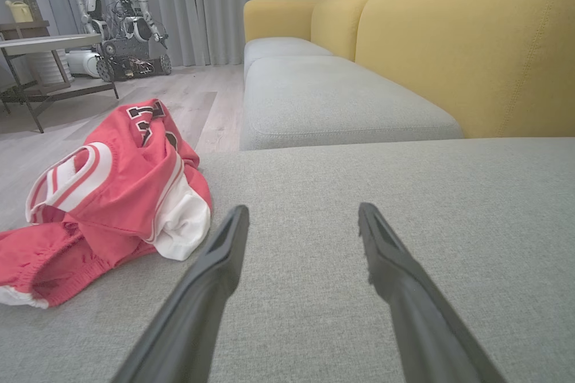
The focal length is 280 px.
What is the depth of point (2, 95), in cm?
187.1
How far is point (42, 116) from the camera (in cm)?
176.8
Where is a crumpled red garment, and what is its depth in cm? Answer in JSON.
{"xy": [112, 194], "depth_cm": 21.9}
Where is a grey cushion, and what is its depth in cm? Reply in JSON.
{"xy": [480, 240], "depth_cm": 26.8}
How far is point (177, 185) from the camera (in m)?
0.281
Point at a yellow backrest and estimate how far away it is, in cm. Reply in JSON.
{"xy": [497, 55], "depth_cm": 64.3}
